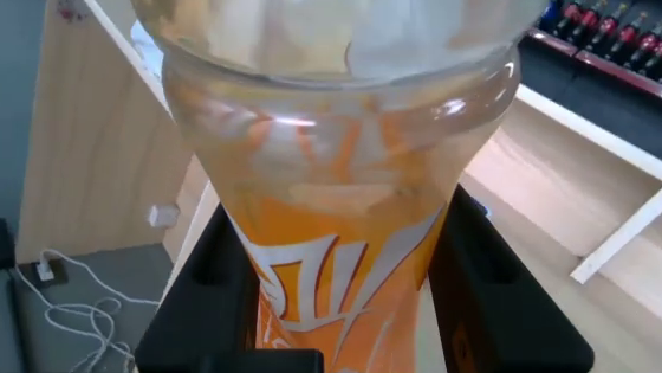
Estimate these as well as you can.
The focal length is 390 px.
### closer to camera: the point at (50, 320) or the point at (144, 201)?
The point at (50, 320).

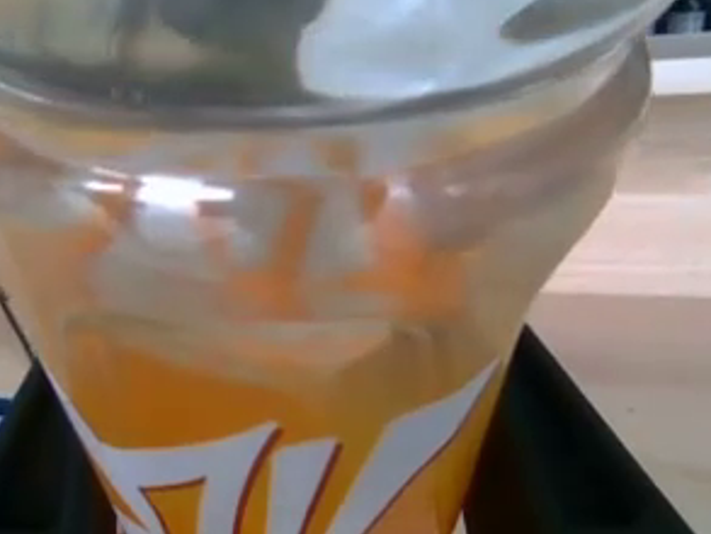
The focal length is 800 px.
### closer to camera: the point at (488, 479) or the point at (627, 287)?
The point at (488, 479).

